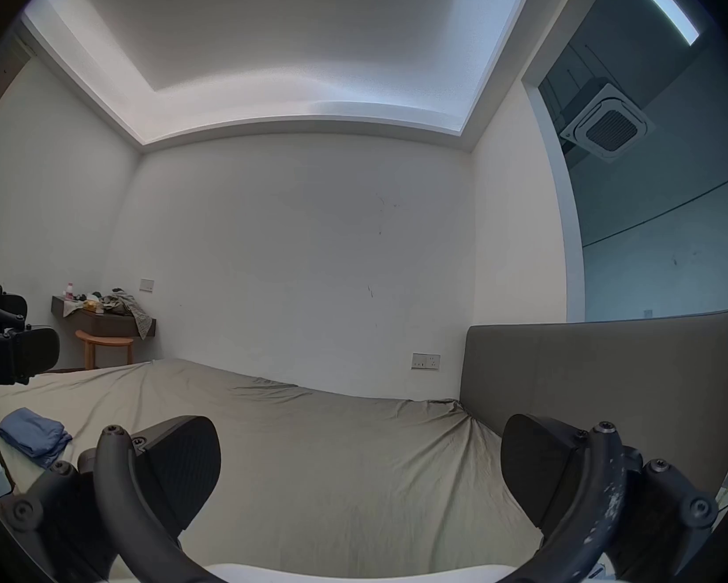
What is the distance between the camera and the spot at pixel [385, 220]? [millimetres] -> Its depth is about 1623 millimetres.
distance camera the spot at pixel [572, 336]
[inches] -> Depth: 23.2 inches.
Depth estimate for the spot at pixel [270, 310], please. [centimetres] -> Its depth is about 153.4 centimetres.
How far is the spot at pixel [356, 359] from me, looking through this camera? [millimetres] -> Roughly 1497 millimetres.
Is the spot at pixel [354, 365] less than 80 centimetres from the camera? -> No
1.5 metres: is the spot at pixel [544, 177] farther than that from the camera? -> No
